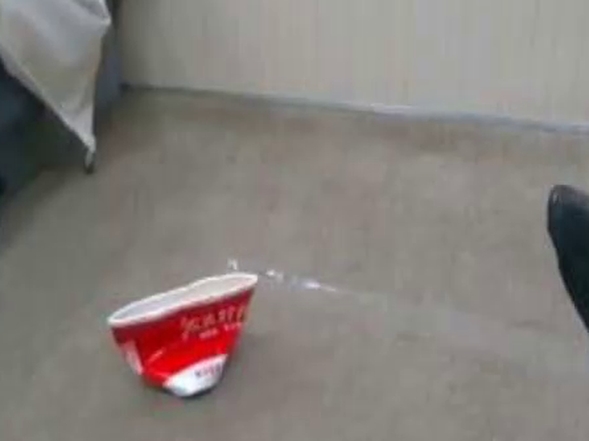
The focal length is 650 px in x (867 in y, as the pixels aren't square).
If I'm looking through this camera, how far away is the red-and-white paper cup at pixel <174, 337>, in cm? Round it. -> Around 69 cm.
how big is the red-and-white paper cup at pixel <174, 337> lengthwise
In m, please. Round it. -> It comes to about 0.13 m.
